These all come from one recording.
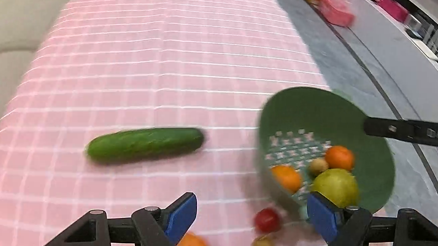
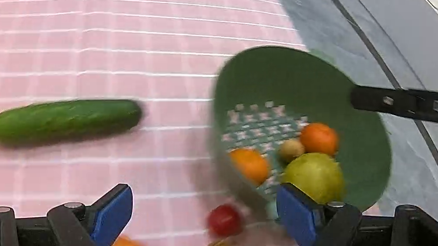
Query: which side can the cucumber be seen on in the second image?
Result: Left
